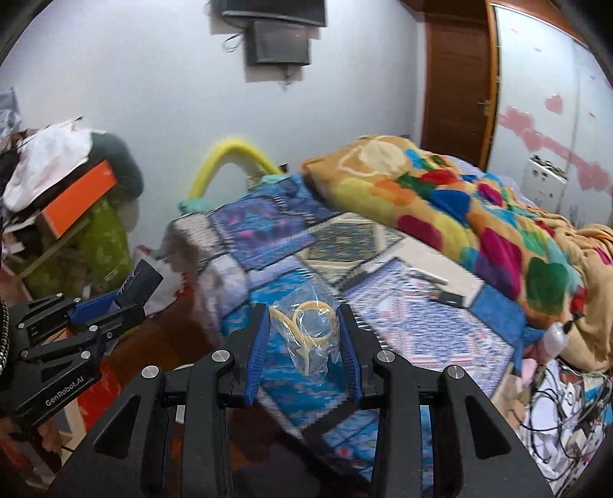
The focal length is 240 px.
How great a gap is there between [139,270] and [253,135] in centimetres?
129.3

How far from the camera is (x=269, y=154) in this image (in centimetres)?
136.9

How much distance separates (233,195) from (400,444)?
141.6 centimetres

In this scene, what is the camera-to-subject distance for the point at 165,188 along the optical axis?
103.4 cm

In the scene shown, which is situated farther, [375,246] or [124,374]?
[124,374]

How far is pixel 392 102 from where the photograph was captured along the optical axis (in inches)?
74.69

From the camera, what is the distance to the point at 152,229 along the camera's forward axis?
3.547 ft

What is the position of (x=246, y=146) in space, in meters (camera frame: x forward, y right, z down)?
(1.188, -0.293, -0.597)

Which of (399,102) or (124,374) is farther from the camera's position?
(399,102)

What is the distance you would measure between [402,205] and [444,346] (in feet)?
1.281

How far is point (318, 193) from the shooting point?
32.08 inches

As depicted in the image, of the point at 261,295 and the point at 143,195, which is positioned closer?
the point at 261,295

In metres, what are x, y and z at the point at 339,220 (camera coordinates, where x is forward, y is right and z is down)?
(0.610, 0.104, -0.089)

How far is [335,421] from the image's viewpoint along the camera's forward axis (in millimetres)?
298

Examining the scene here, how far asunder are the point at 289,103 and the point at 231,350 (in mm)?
1532

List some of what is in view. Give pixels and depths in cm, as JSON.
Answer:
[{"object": "patterned bed sheet", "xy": [402, 328], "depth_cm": 34.6}, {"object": "small dark card", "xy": [448, 297], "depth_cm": 37.5}]

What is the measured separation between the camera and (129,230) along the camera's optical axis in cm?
98.4

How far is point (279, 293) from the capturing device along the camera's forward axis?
1.393 ft
